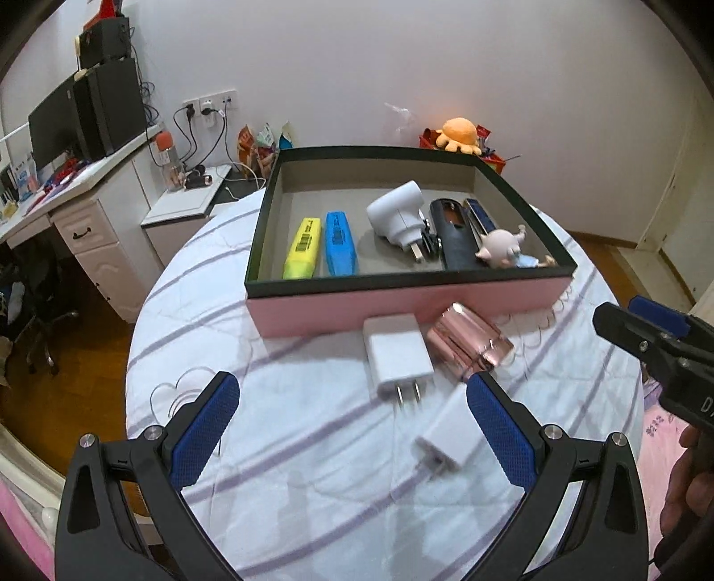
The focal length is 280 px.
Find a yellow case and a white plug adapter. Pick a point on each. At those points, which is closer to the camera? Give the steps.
Yellow case: at (301, 259), depth: about 23.2 cm
White plug adapter: at (397, 354), depth: about 18.0 cm
Depths: 18.0 < 23.2
Answer: white plug adapter
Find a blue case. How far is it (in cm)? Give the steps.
Location: (340, 255)
Edges: (325, 246), (353, 241)
Span in pixels = sqrt((353 - 325)^2 + (246 - 241)^2) = 28 px
True span: about 2.6 cm
Distance = focal length * true span / span in pixels = 280 * 2.6 / 28 = 26.0 cm
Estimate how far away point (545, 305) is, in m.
0.223
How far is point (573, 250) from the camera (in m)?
0.292
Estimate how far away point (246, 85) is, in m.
0.802
